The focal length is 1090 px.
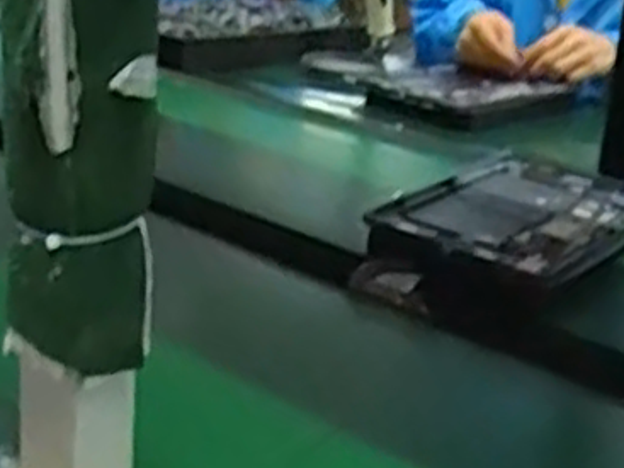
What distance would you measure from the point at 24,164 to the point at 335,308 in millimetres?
383

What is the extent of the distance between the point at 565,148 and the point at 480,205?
1.375ft

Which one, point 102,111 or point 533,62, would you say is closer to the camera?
point 102,111

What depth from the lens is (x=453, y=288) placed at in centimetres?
81.9

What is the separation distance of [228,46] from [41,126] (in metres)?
0.987

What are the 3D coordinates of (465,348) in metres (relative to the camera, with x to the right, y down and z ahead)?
(0.110, 0.082, 0.805)

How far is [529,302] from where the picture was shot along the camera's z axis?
0.803 meters

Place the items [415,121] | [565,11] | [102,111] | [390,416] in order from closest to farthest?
[102,111]
[390,416]
[415,121]
[565,11]

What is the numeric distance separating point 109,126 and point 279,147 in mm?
863

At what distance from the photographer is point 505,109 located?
1.335 m

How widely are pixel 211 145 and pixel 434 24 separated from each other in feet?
1.467

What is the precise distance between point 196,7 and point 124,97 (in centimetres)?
105.9

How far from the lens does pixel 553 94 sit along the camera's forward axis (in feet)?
4.477

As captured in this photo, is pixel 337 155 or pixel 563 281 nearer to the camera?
pixel 563 281

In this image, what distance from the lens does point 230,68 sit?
1.397 m

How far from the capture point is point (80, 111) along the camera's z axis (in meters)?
0.452

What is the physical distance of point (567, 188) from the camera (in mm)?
1001

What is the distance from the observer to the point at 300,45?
4.828 ft

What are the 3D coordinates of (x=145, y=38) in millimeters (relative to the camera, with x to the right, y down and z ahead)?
(-71, -84, 458)

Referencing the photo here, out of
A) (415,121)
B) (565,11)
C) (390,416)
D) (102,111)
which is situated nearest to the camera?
(102,111)

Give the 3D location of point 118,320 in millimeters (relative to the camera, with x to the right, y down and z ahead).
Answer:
(-89, 40, 498)

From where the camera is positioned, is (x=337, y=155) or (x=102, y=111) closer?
(x=102, y=111)

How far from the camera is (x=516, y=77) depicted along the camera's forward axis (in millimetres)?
1393
